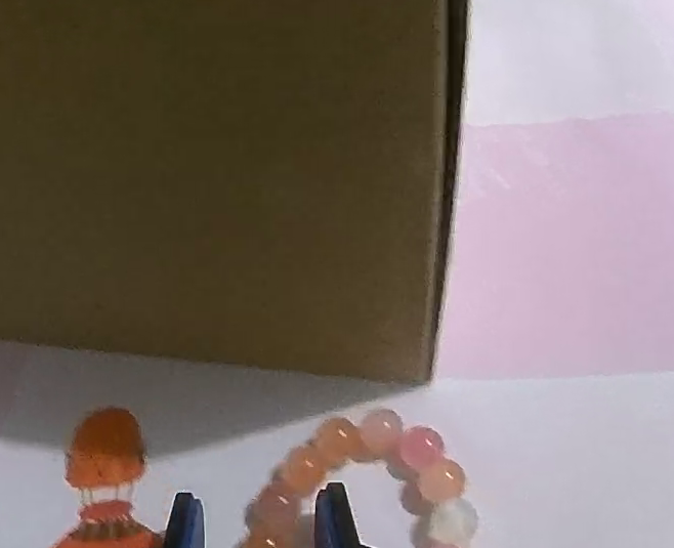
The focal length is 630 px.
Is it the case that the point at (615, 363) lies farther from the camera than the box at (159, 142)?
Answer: yep
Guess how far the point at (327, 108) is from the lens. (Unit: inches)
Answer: Approximately 3.4 in.
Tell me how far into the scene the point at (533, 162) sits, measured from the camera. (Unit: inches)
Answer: It's 7.4 in away.
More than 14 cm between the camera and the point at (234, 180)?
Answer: nope
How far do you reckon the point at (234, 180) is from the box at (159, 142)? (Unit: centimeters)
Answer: Approximately 1.3 cm.
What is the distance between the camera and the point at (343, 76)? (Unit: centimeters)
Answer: Roughly 8.1 cm.
